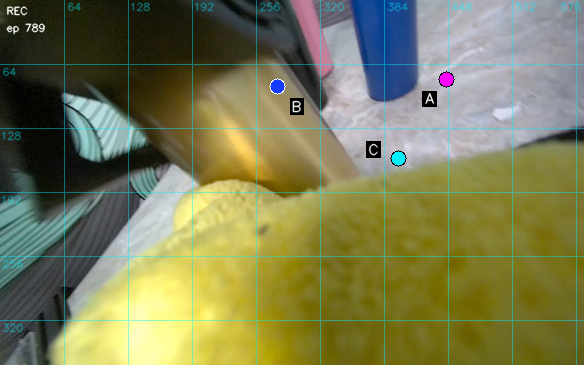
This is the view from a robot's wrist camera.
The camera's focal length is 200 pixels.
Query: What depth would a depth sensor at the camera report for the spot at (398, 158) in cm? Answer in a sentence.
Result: I'd estimate 22.9 cm.
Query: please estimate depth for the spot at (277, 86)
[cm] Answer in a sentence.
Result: I'd estimate 8.4 cm.
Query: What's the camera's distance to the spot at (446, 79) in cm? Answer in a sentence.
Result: It's about 26.1 cm away.
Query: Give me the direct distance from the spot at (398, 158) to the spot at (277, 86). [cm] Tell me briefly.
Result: Best guess: 19.0 cm.
